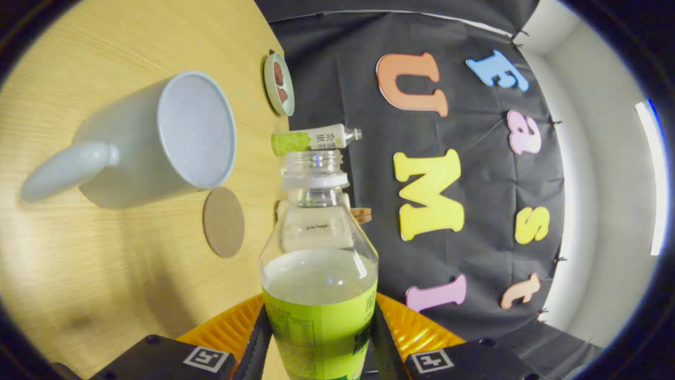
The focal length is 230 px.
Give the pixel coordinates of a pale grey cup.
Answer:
(158, 144)

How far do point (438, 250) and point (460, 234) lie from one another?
0.112 m

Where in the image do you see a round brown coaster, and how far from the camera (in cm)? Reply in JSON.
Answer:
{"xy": [224, 221], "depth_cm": 27.8}

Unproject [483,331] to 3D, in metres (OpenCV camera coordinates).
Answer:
(0.738, 0.771, 0.755)

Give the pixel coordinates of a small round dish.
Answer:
(279,84)

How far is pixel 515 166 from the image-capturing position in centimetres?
79.1

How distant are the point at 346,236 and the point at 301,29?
1.016 m

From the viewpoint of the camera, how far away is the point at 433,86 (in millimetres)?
766

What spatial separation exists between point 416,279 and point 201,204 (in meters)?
0.784

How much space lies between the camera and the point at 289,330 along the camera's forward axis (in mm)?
96

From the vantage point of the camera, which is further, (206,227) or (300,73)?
(300,73)

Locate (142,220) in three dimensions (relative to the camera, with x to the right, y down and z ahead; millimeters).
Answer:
(-170, 28, 150)

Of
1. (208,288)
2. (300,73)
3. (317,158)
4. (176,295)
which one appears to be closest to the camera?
(317,158)

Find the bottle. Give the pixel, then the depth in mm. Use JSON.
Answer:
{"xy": [319, 278], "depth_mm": 98}

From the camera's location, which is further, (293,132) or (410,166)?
(410,166)

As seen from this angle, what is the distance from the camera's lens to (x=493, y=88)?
0.779m

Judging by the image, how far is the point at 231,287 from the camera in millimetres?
261

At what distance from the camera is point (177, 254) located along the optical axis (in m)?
0.188

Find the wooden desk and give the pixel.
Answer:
(92, 264)

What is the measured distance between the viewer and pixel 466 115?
2.553 feet

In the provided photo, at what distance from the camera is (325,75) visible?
29.28 inches

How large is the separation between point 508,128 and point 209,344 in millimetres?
1159
